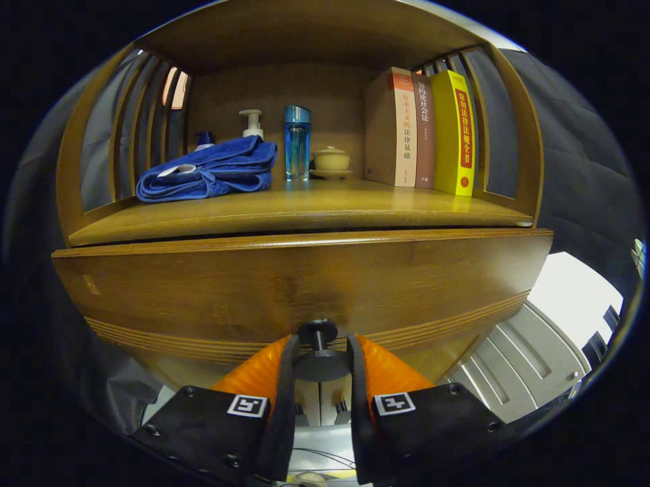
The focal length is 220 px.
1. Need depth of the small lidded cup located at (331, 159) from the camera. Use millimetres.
The depth is 395 mm.
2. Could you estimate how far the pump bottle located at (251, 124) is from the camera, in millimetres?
Depth: 388 mm.
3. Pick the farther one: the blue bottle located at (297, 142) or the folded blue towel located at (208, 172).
Looks like the blue bottle.
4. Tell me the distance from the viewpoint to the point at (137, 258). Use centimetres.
It's roughly 10.7 cm from the lens.
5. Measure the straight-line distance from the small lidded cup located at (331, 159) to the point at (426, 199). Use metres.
About 0.236 m apart.
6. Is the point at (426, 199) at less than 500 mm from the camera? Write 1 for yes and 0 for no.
1
